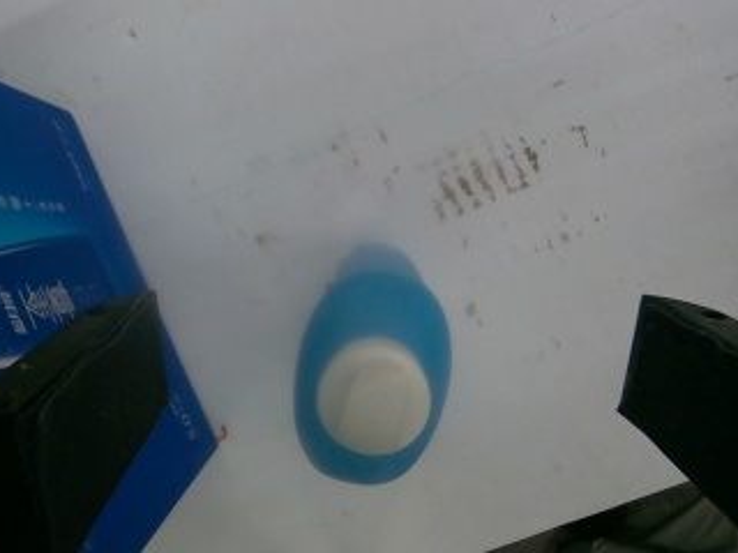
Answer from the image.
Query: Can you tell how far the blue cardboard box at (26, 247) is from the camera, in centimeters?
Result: Looks like 22.3 centimeters.
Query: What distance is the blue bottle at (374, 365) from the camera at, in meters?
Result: 0.144 meters, roughly.
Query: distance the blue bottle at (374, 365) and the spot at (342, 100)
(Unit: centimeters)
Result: About 22.2 centimeters apart.
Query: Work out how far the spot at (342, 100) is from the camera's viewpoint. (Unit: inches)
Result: About 12.5 inches.
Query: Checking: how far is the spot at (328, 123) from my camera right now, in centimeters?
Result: Looks like 31.9 centimeters.
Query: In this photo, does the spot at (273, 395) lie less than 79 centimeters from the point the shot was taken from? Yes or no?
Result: Yes
